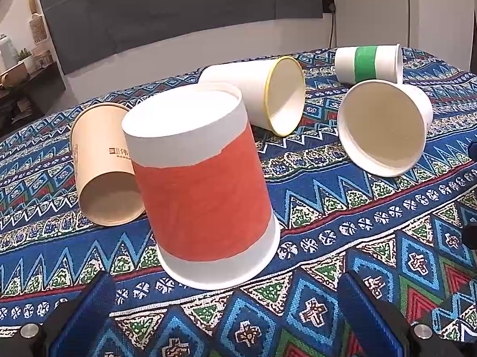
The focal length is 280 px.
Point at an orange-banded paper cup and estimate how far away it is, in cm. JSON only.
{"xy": [189, 138], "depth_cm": 9.5}
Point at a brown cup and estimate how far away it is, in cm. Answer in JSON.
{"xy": [107, 190], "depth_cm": 17.3}
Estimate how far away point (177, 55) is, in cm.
100.8
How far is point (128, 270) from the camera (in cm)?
16.2
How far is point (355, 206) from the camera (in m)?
0.175
